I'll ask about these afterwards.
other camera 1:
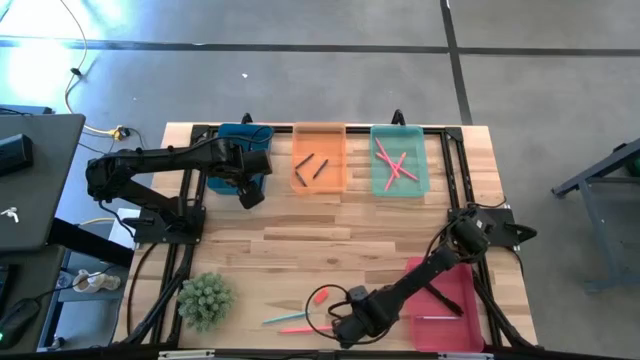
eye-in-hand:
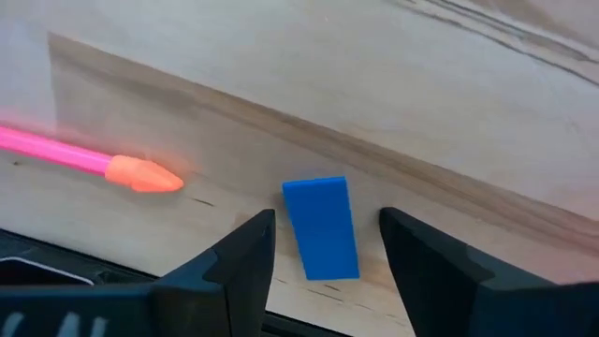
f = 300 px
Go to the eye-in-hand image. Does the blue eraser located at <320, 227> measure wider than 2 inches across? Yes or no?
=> no
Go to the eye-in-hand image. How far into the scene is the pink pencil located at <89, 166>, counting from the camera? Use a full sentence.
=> The camera is separated from the pink pencil located at <89, 166> by 3.6 inches.
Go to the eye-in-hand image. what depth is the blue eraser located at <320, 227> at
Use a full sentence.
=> The estimated depth of the blue eraser located at <320, 227> from the camera is 3.9 inches.
